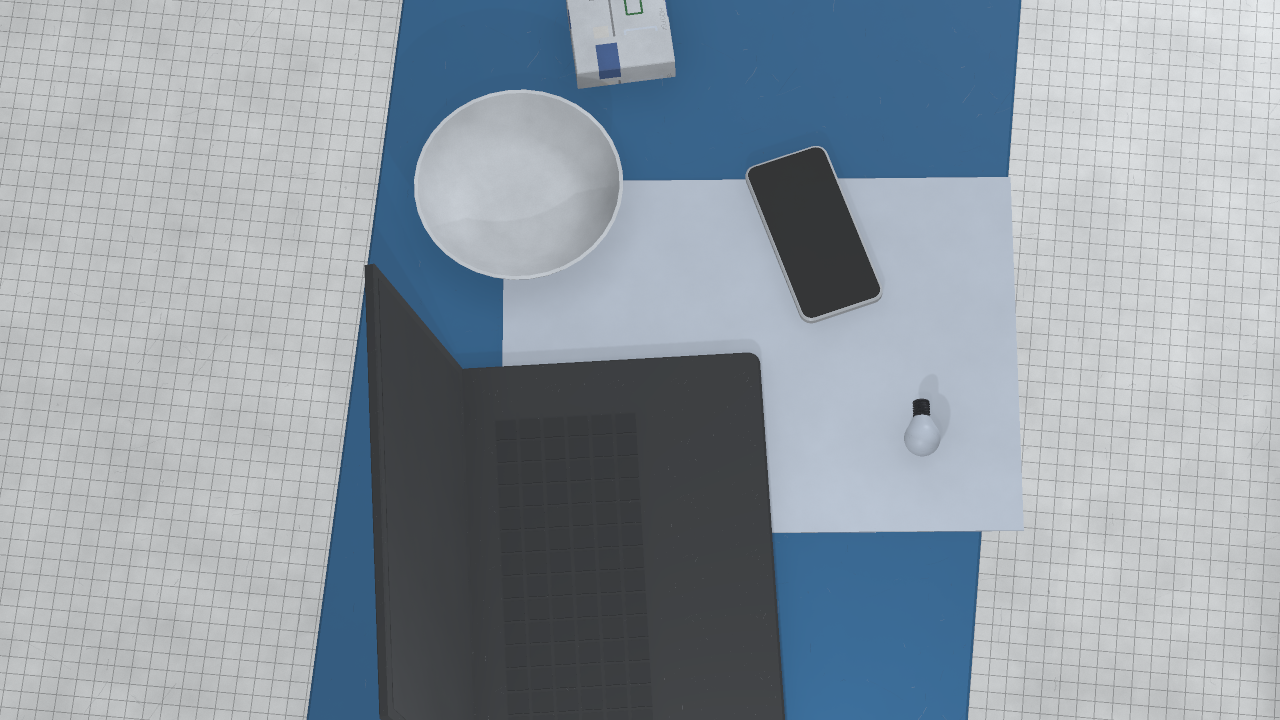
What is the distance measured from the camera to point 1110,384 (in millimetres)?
4445

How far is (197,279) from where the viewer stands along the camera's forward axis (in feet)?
14.785

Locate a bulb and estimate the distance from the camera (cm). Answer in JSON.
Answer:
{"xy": [922, 430], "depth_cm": 354.3}

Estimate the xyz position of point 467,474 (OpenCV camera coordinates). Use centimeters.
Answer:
(-13.6, 9.0, 355.3)

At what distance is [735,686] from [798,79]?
0.531m

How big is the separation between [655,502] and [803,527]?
0.118 meters

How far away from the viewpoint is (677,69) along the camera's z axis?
12.148 feet

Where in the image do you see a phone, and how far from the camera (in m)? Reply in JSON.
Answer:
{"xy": [813, 234], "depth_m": 3.632}

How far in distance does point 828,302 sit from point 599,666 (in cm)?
35.8

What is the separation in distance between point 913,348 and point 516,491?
0.340 metres

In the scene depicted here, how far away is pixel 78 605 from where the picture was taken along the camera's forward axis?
4.375m

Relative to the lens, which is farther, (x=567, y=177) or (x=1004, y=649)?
(x=1004, y=649)

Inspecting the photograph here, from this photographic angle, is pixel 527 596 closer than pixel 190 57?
Yes

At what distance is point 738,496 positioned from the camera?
3.542 meters

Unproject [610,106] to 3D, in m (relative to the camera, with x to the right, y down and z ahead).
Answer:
(-0.024, -0.208, 3.691)

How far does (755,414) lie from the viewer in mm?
3569

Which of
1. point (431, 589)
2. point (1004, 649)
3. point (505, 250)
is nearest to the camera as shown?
point (431, 589)

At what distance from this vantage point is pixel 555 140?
366.5 cm

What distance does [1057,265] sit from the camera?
176.99 inches
